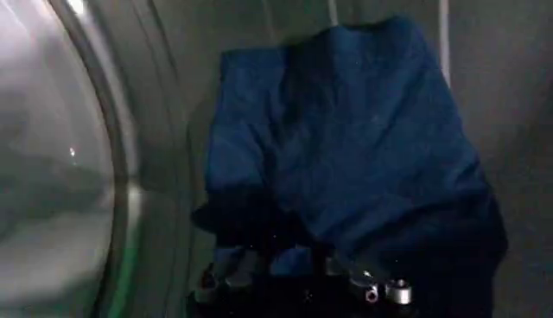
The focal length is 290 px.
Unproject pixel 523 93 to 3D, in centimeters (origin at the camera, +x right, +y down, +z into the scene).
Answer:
(18.2, -4.8, 20.7)

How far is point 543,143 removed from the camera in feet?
0.67

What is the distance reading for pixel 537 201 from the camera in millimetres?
204

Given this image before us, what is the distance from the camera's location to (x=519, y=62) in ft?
0.68

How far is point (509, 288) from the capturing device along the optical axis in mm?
207

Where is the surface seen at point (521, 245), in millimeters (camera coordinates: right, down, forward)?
(180, 63, 206)

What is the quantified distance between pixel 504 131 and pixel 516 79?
1.52 inches

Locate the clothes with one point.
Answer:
(363, 147)

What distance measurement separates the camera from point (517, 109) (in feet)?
0.69

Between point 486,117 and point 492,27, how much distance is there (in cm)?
6.7

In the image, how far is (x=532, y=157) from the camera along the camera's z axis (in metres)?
0.20

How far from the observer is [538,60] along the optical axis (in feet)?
0.67

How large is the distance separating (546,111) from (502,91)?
3.0 cm

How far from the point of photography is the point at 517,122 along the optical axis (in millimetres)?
209

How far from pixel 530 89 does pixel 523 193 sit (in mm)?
76
